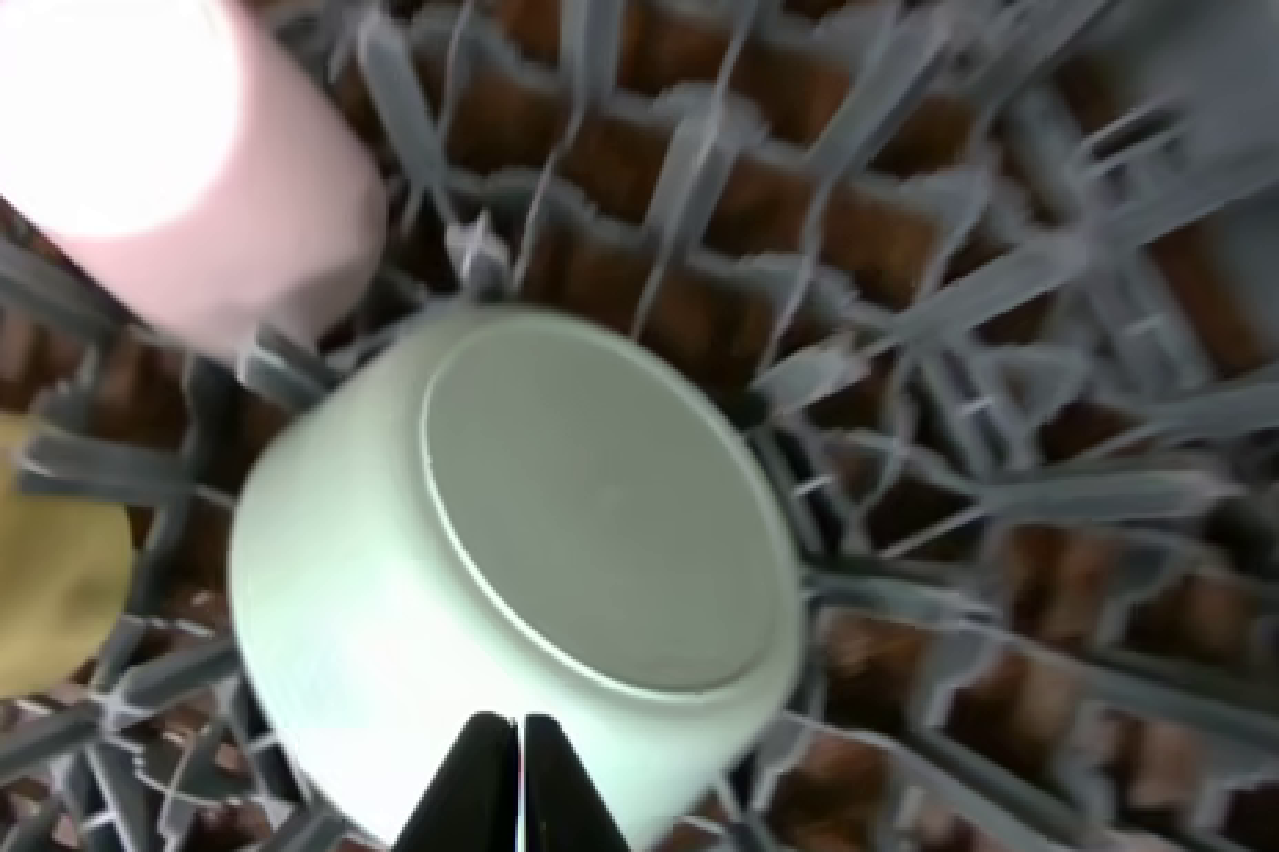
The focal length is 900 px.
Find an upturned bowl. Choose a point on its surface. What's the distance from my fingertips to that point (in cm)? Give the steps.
Where the fingertips would meet: at (508, 755), depth ≈ 9.5 cm
Upturned bowl: at (560, 525), depth ≈ 15.7 cm
Forward = object depth - fingertip depth = 15.7 - 9.5 = 6.2 cm
Right of the fingertips ≈ 0.9 cm
Down from the fingertips ≈ -1.8 cm
Total distance = sqrt(forward^2 + right^2 + down^2) = sqrt(6.2^2 + 0.9^2 + (-1.8)^2) = 6.5 cm
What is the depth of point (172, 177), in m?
0.161
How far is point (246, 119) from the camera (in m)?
0.163
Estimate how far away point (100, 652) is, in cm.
24.3
